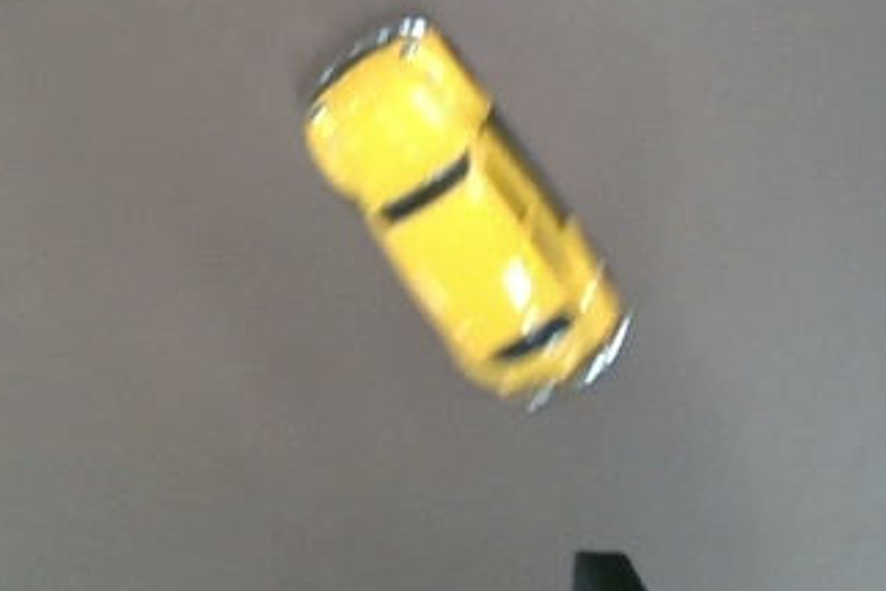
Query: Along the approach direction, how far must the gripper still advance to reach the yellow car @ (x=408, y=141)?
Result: approx. 4.7 inches
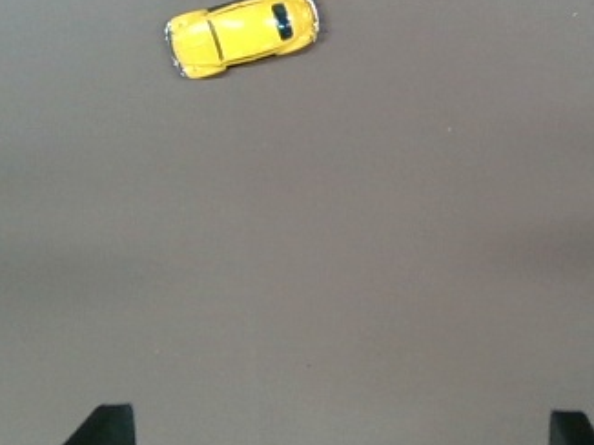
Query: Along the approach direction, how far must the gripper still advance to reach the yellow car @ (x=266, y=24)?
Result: approx. 13.8 inches
